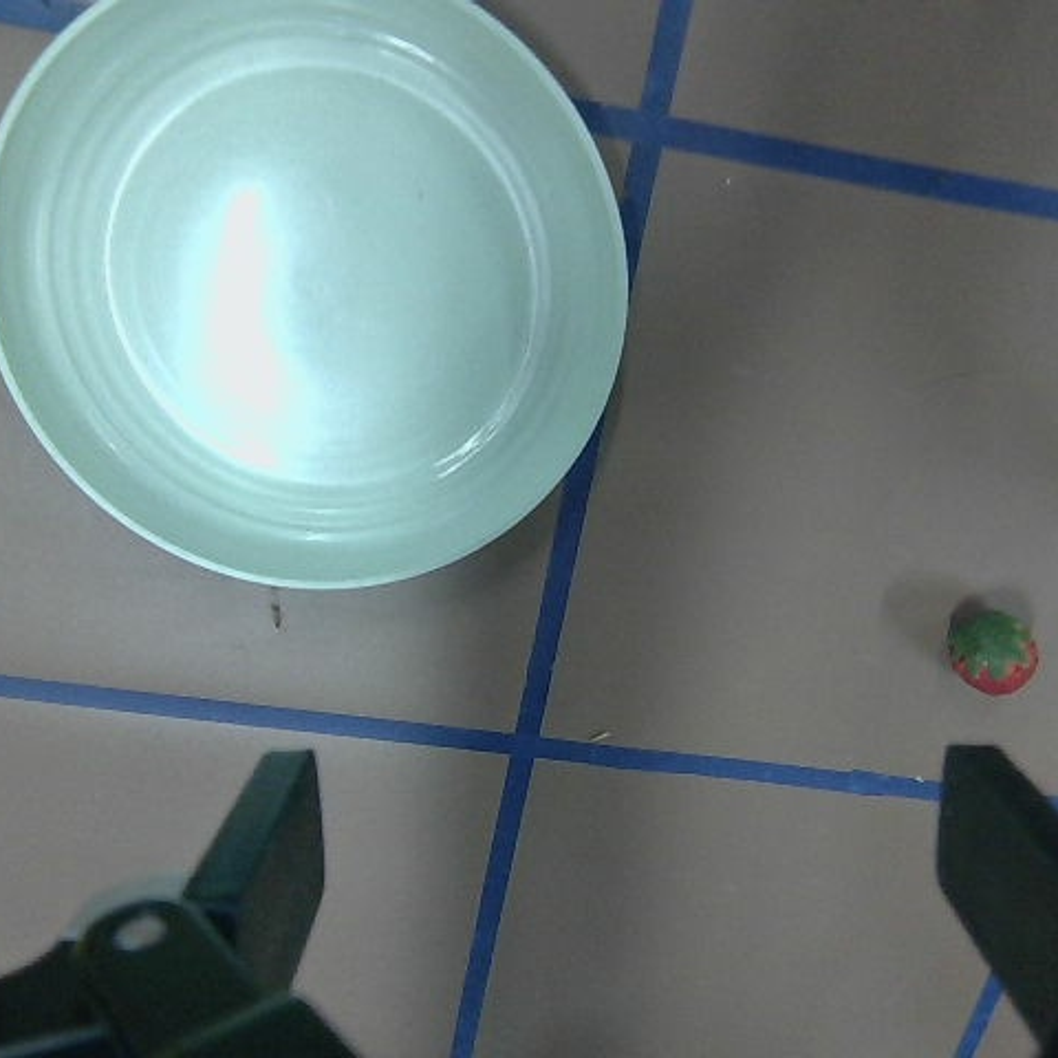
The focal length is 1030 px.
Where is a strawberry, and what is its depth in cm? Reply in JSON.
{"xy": [992, 655], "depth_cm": 37.7}
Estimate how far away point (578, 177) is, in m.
0.312
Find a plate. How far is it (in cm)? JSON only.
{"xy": [303, 276], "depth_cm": 32.9}
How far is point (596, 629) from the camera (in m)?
0.391
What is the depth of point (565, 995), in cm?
45.8
